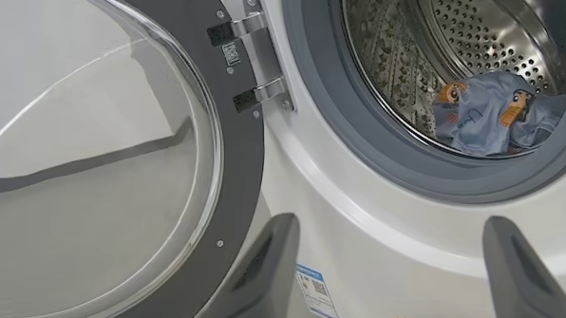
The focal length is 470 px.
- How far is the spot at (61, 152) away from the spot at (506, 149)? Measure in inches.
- 16.5 in
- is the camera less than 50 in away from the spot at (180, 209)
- yes
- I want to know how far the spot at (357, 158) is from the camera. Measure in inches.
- 20.2 in
